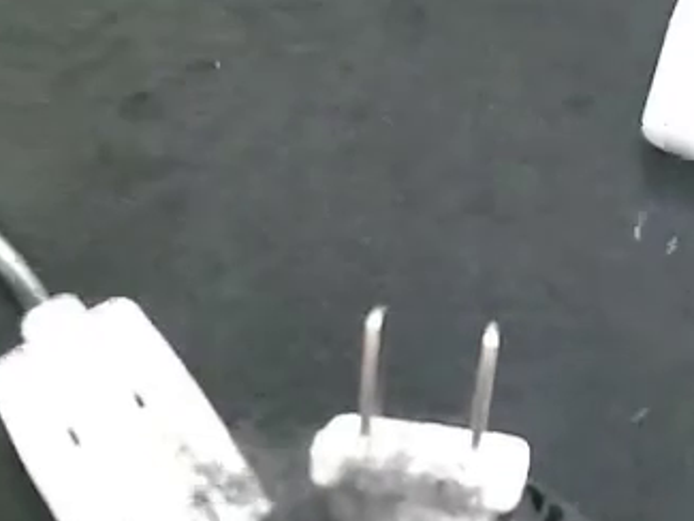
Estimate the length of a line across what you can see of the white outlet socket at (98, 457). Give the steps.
Real size ≈ 3.0 cm
Edges: (42, 493), (203, 393)
Size in pixels = √((203 − 42)² + (493 − 393)²) = 190 px
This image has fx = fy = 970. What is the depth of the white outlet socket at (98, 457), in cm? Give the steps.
Distance from the camera = focal length × real size / size in pixels = 970 × 3.0 / 190 = 15.3 cm
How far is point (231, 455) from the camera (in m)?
0.167
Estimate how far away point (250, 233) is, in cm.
19.5
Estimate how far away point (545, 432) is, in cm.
19.8
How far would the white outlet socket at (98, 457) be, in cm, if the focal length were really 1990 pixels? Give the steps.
Distance from the camera = focal length × real size / size in pixels = 1990 × 3.0 / 190 = 31.4 cm
